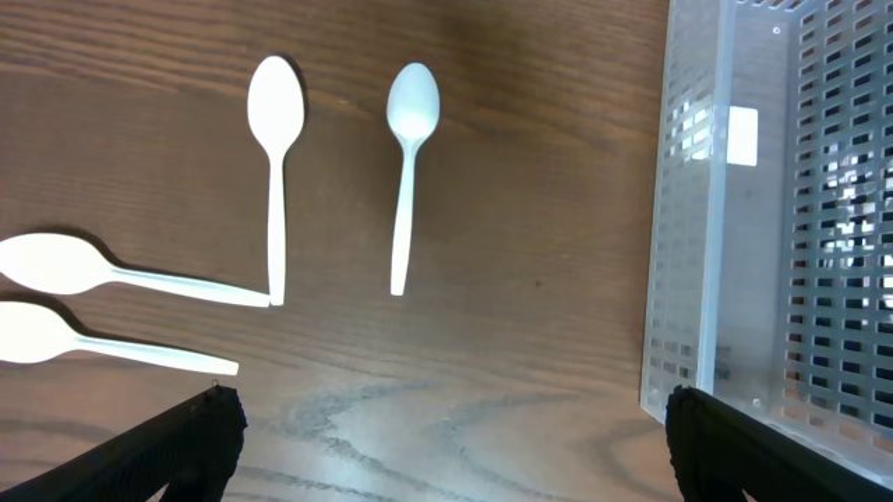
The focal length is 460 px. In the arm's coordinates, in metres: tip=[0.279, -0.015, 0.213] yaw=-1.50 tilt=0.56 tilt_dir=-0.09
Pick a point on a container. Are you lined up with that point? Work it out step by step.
Container: at (770, 315)
Going straight down, the gripper lands at: (416, 329)
Offset right in the image ≈ 0.269 m
Offset up in the image ≈ 0.012 m
Image right, in the arm's axes = (cos(yaw), sin(yaw)) = (cos(-1.50), sin(-1.50)) = (0.071, -0.997)
Image up, in the arm's axes = (-sin(yaw), cos(yaw)) = (0.997, 0.071)
Move = offset right × image right + offset up × image up = 0.269 × (0.071, -0.997) + 0.012 × (0.997, 0.071) = (0.031, -0.267) m
Target = tip + move = (0.279, -0.015) + (0.031, -0.267) = (0.310, -0.282) m
Length of the move = √(0.031² + (-0.267)²) = 0.269 m
Lined up (within 0.02 m)? 0.269 ≥ 0.02, so no
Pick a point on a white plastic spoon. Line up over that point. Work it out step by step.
White plastic spoon: at (38, 336)
Going straight down, the gripper lands at: (416, 329)
Offset right in the image ≈ -0.244 m
Offset up in the image ≈ -0.007 m
Image right, in the arm's axes = (cos(yaw), sin(yaw)) = (cos(-1.50), sin(-1.50)) = (0.071, -0.997)
Image up, in the arm's axes = (-sin(yaw), cos(yaw)) = (0.997, 0.071)
Move = offset right × image right + offset up × image up = -0.244 × (0.071, -0.997) + (-0.007) × (0.997, 0.071) = (-0.024, 0.243) m
Target = tip + move = (0.279, -0.015) + (-0.024, 0.243) = (0.255, 0.228) m
Length of the move = √((-0.024)² + 0.243²) = 0.244 m
Already lined up (within 0.02 m)? 0.244 ≥ 0.02, so no
